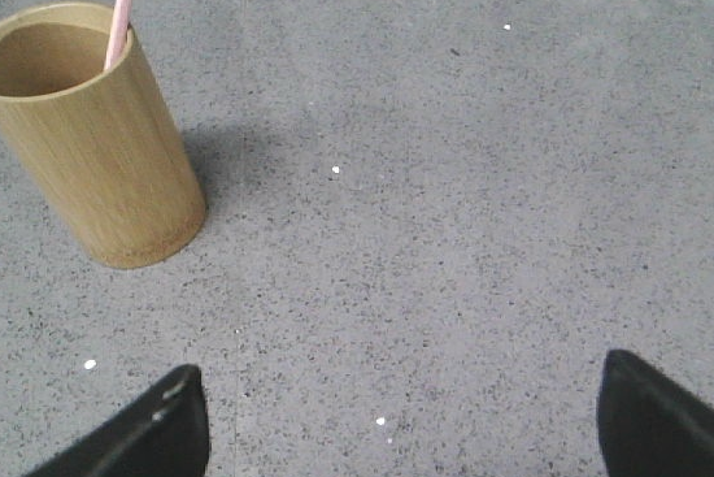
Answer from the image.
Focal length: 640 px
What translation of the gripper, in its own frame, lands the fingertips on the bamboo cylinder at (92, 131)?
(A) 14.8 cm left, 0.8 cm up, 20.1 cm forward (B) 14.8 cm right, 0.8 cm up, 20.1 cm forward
(A) 14.8 cm left, 0.8 cm up, 20.1 cm forward
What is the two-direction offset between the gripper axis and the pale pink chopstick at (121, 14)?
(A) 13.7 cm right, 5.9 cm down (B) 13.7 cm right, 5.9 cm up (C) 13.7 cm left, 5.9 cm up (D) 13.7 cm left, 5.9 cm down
(C) 13.7 cm left, 5.9 cm up
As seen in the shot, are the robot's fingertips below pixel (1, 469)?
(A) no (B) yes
(A) no
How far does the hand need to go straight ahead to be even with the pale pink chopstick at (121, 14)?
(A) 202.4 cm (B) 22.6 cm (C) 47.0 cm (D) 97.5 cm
(B) 22.6 cm
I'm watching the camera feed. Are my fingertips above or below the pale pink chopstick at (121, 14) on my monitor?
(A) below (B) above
(A) below
